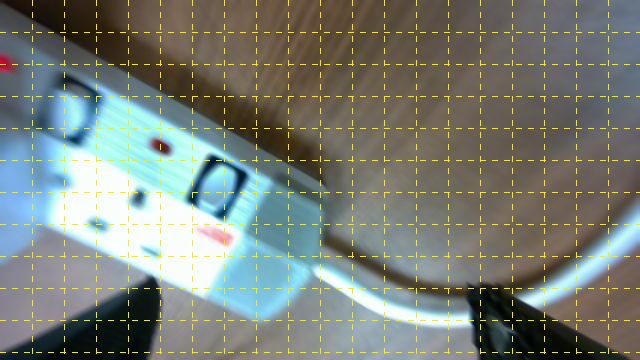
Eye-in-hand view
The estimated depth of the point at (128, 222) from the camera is 4.8 inches.
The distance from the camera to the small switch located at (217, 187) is 4.5 inches.
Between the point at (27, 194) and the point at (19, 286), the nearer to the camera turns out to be the point at (27, 194).
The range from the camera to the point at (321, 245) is 5.9 inches.
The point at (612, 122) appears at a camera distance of 4.4 inches.
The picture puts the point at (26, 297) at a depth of 7.6 inches.
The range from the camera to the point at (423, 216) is 5.4 inches.
